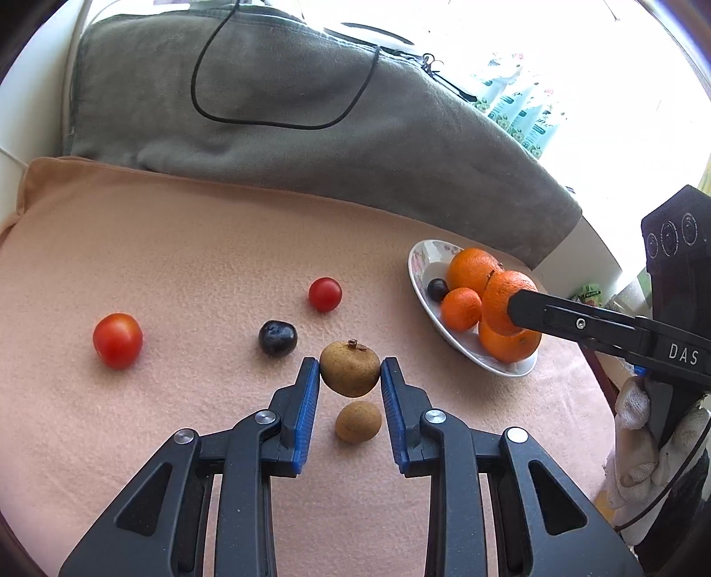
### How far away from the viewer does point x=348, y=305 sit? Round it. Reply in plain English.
Point x=348, y=305 is at a depth of 21 cm.

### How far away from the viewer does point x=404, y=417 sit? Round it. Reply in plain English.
Point x=404, y=417 is at a depth of 8 cm.

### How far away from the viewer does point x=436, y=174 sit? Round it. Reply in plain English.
Point x=436, y=174 is at a depth of 28 cm.

